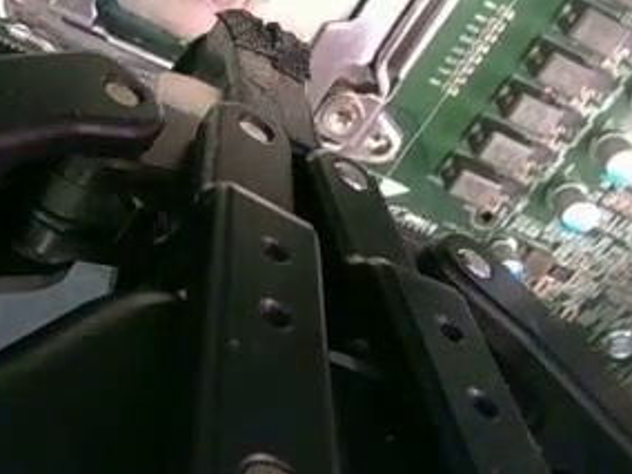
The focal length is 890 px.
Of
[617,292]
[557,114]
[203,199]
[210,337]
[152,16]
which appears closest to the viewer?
[210,337]

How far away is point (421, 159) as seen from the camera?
198 mm

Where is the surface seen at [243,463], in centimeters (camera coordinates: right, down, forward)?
(-0.5, 1.6, 6.7)

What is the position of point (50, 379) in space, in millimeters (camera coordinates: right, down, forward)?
(-22, 12, 72)

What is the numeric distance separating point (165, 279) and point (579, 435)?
49mm

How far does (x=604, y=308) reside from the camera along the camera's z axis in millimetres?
227

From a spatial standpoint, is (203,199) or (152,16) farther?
(152,16)

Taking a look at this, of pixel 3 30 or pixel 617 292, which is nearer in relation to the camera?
pixel 3 30

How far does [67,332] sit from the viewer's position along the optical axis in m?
0.078

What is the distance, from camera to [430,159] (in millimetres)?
199

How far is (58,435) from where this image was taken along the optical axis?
2.70 inches

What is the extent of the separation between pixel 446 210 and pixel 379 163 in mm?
20

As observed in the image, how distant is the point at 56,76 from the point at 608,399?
74 millimetres

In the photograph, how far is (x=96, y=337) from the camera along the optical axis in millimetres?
79

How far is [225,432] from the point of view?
0.068 m

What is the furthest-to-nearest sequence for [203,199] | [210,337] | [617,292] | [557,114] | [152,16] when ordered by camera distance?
[617,292] > [557,114] > [152,16] > [203,199] > [210,337]

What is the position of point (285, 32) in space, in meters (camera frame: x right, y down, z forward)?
(-0.005, -0.036, 0.154)

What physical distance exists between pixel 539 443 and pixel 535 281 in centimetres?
11.5

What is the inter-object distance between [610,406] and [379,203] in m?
0.038

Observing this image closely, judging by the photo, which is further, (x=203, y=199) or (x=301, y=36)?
(x=301, y=36)

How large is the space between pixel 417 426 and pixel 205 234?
0.090ft

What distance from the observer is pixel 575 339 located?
0.120m

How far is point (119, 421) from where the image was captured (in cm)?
7.3
